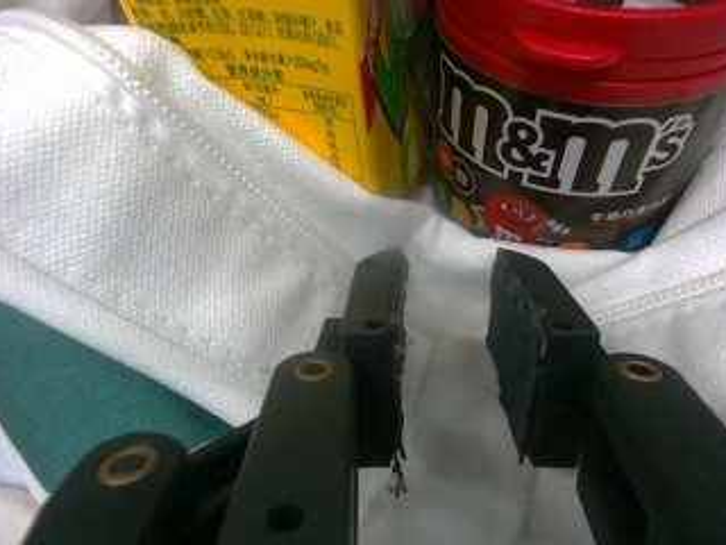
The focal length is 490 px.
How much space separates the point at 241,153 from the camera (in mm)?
92

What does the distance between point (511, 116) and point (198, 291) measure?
6.6 centimetres

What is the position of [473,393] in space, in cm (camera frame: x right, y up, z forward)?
(2.5, -2.7, 10.9)

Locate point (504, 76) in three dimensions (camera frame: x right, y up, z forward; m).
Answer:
(0.025, 0.035, 0.085)

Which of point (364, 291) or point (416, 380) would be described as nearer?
point (364, 291)

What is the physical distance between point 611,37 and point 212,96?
0.067 meters

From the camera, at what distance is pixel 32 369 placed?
98mm

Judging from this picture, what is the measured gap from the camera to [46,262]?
82 mm

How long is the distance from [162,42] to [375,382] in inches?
2.66

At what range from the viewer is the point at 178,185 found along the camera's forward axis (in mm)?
87

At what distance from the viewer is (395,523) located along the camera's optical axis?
0.096 meters

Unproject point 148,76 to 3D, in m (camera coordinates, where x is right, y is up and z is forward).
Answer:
(-0.035, 0.032, 0.084)

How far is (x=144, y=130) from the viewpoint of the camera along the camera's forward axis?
0.271 ft

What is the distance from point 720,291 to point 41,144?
0.401ft

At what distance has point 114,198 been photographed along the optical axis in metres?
0.083

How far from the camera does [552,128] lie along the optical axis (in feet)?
0.287

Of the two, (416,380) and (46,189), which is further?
(416,380)

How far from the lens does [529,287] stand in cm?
7.9

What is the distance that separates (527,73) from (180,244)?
2.64 inches

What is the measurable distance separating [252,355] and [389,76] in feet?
0.190

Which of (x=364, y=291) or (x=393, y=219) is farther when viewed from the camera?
(x=393, y=219)
